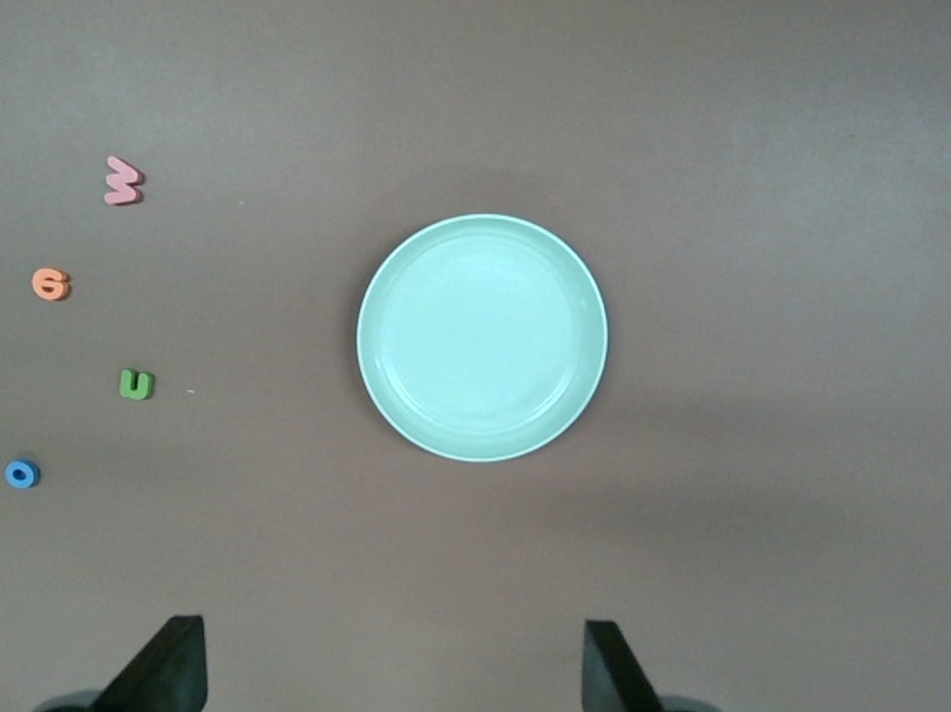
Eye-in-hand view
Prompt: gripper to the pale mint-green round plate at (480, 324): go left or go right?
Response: Right

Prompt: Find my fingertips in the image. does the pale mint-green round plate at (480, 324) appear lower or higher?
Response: Higher

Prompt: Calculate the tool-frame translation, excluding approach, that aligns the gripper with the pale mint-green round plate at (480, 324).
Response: Right 1.8 inches and up 3.1 inches

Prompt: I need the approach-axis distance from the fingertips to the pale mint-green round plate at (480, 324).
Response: 14.7 inches

